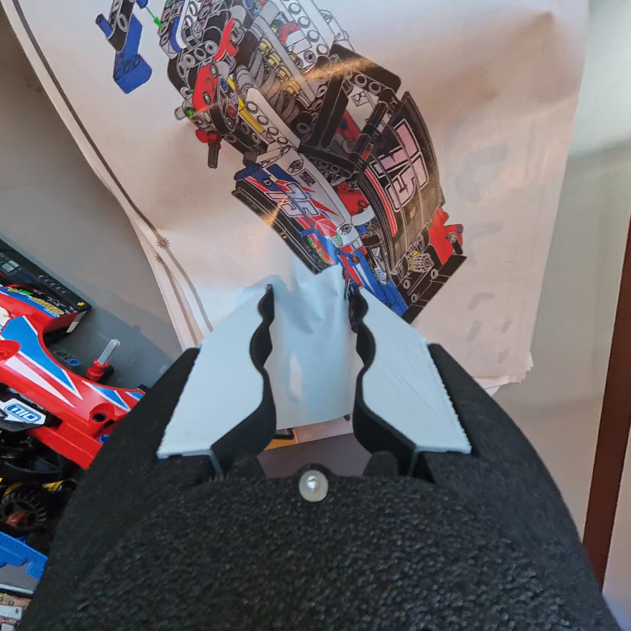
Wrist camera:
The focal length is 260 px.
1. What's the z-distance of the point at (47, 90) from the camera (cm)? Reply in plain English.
From the viewpoint of this photo, the point at (47, 90) is 10.7 cm away.
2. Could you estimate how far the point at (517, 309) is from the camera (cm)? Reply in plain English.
In camera coordinates, the point at (517, 309) has a depth of 15.4 cm.
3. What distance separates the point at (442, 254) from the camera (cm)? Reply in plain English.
The point at (442, 254) has a depth from the camera of 14.6 cm.
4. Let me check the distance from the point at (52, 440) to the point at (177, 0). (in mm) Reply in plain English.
From the point at (52, 440) to the point at (177, 0) it is 184 mm.
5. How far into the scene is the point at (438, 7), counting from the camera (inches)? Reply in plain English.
Seen from the camera, the point at (438, 7) lies at a depth of 3.9 in.
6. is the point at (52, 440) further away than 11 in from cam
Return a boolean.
False
